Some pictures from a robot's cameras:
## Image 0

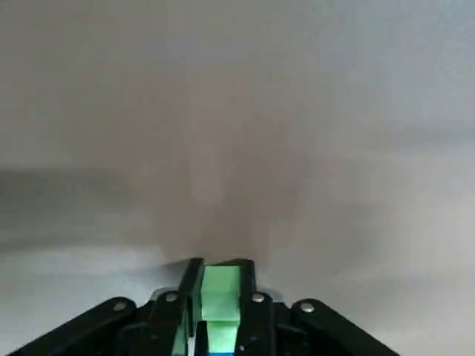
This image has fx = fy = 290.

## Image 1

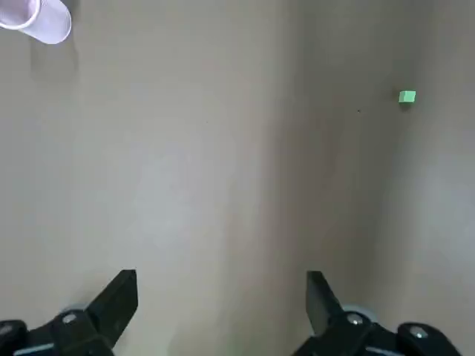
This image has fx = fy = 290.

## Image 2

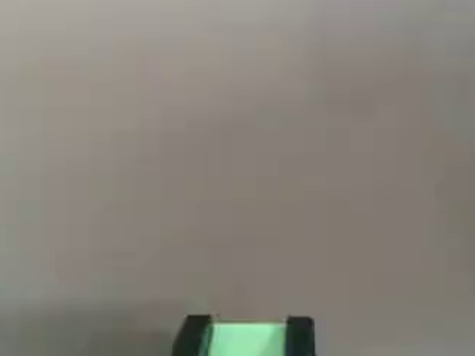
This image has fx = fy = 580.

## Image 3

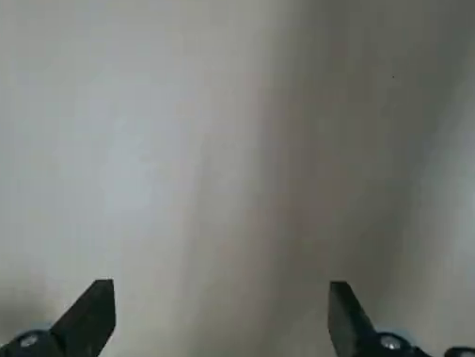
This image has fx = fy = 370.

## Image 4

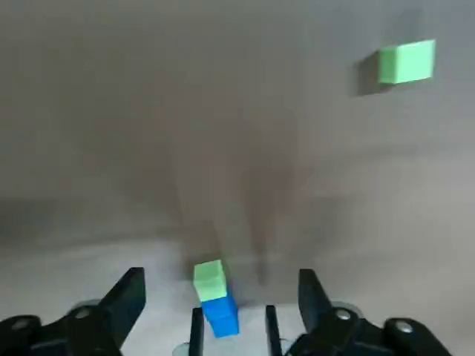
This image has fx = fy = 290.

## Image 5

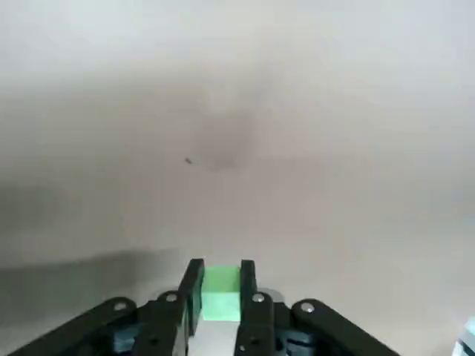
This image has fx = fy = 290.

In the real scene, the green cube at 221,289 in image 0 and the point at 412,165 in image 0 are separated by 110 millimeters, point to point.
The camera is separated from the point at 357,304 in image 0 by 170 millimeters.
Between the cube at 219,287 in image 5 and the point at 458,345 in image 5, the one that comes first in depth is the cube at 219,287 in image 5.
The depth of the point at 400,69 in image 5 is 197 millimeters.
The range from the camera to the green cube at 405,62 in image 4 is 164 millimeters.
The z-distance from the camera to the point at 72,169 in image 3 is 549 millimeters.
